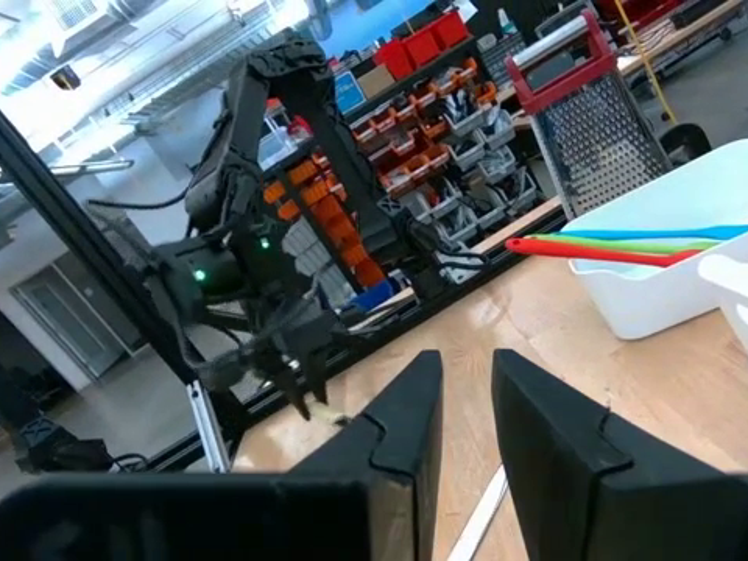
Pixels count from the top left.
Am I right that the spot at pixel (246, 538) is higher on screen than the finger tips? no
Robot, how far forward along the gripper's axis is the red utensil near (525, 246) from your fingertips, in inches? 14.2 in
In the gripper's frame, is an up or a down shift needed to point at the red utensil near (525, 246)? down
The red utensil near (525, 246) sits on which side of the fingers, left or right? right
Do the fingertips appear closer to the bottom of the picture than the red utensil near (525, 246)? yes
